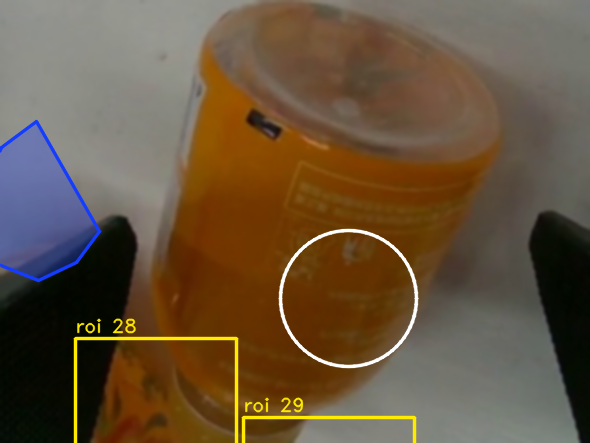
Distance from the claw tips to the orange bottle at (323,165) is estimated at 1.4 in.
